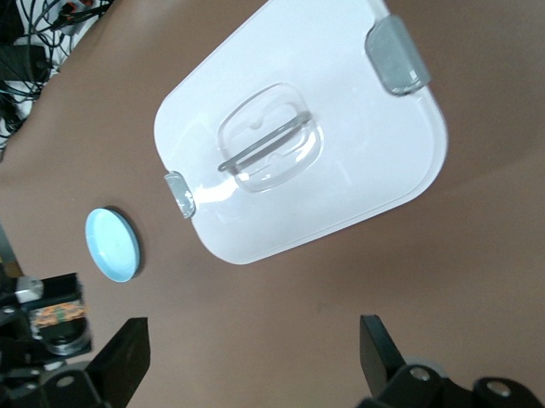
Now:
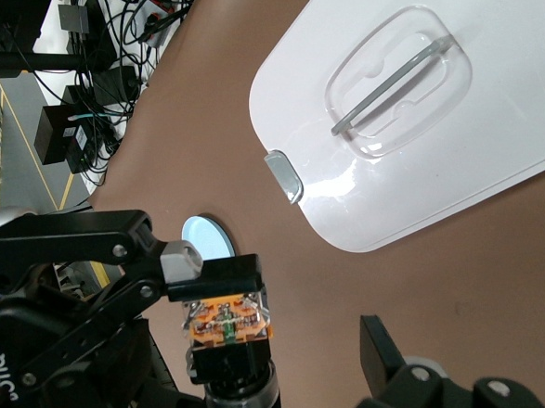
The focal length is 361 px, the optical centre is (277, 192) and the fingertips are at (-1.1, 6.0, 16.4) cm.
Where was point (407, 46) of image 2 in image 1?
[279, 113]
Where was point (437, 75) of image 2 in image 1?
[299, 138]
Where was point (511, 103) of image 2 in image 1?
[343, 170]
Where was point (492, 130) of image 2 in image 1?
[331, 187]
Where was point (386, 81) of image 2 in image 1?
[262, 138]
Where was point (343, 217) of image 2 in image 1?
[225, 235]
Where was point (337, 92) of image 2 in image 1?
[228, 134]
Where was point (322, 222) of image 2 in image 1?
[209, 237]
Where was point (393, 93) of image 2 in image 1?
[267, 145]
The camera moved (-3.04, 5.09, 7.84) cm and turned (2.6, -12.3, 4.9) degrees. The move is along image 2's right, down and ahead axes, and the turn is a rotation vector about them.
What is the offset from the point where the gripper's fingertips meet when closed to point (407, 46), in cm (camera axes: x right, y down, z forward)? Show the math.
Match in image 1: (279, 113)
Lens distortion: small
Without the rotation = (279, 113) rotated by (-2.6, 12.3, -4.9) degrees = (351, 125)
Parallax in y = 125 - 46 = 79 px
Pixels from centre = 125 - 192 = -67 px
Depth = (focal length × move down - pixels from centre × move ahead) / parallax = (361 × 5.09 - (-67) × 7.84) / 79 = (1837.49 - (-525.28)) / 79 = 2362.77 / 79 = 29.9 cm
Right of the camera = (x - centre x) × depth / focal length = (407 - 277) × 29.9 / 361 = 10.8 cm
Down from the camera = (y - centre y) × depth / focal length = (46 - 192) × 29.9 / 361 = -12.1 cm
Offset = (right, down, depth) - fingertips = (10.8, -12.1, 29.9) - (-1.1, 6.0, 16.4) = (11.9, -18.1, 13.5) cm
Between the fingers? no
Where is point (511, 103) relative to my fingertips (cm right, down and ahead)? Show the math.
Match in image 1: (343, 170)
Lens distortion: small
Without the rotation = (343, 170) rotated by (-2.6, 12.3, -4.9) degrees = (426, 176)
Parallax in x = 426 - 511 = -85 px
Pixels from centre = 426 - 277 = 149 px
Depth = (focal length × move right - pixels from centre × move ahead) / parallax = (361 × (-3.04) - 149 × 7.84) / (-85) = (-1097.44 - 1168.16) / (-85) = -2265.6 / (-85) = 26.7 cm
Right of the camera ≈ 17.5 cm
Down from the camera ≈ -6.7 cm
Offset = (right, down, depth) - fingertips = (17.5, -6.7, 26.7) - (-1.1, 6.0, 16.4) = (18.6, -12.7, 10.3) cm
Between the fingers? no
